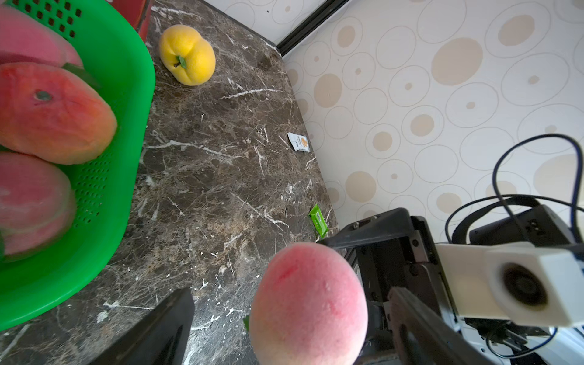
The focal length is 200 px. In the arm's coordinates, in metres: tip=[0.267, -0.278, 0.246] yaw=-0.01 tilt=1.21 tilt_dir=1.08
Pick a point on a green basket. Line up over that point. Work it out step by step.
Green basket: at (64, 276)
Where the gripper would land: (123, 301)
Error right in the picture ≈ -0.064 m
Error up in the picture ≈ 0.012 m
Picture right, in the arm's axes = (cos(yaw), sin(yaw)) = (cos(-0.01), sin(-0.01)) = (1.000, -0.010)
Picture up, in the arm's axes = (-sin(yaw), cos(yaw)) = (0.010, 1.000)
Move = error right · picture right + error up · picture up = -0.064 · (1.000, -0.010) + 0.012 · (0.010, 1.000) = (-0.064, 0.013) m
Target = tip + move = (0.267, -0.278) + (-0.064, 0.013) = (0.203, -0.265) m
Length of the move = √((-0.064)² + 0.013²) = 0.065 m
Lined up to begin with (within 0.02 m)? 0.065 ≥ 0.02, so no
